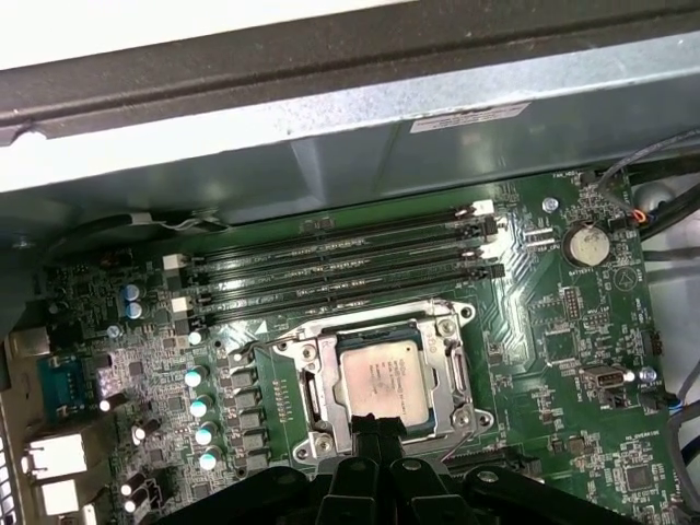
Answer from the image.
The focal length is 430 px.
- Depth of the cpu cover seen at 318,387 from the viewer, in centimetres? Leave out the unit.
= 21.2
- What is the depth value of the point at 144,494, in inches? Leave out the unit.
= 8.3
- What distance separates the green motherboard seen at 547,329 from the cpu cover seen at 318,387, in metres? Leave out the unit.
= 0.120
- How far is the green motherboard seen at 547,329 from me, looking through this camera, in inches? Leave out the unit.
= 8.7
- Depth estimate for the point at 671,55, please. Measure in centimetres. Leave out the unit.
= 7.1
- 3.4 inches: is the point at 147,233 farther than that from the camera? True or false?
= True.
